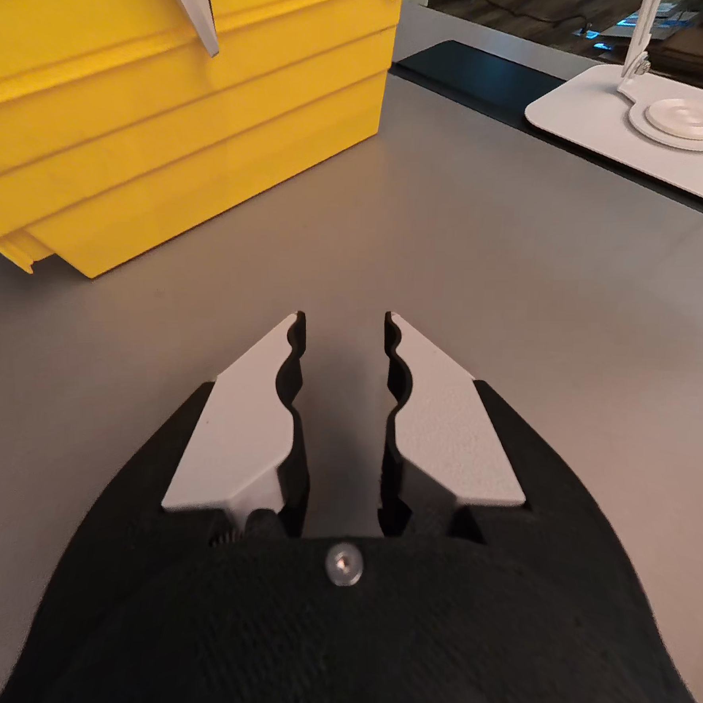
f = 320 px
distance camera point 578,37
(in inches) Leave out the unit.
83.7

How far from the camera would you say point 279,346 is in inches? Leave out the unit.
4.3

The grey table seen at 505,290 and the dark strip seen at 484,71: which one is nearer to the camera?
grey table

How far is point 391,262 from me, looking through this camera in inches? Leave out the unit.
8.5

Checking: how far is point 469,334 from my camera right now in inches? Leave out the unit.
7.4

